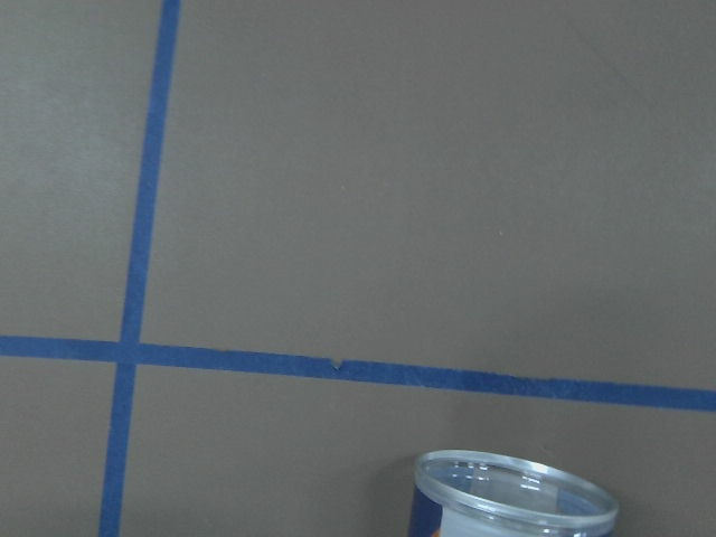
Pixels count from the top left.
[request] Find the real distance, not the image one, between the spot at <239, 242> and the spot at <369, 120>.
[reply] I'd say 8.8 cm.
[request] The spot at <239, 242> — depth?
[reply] Approximately 25.3 cm.
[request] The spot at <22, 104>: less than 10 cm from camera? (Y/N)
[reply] N
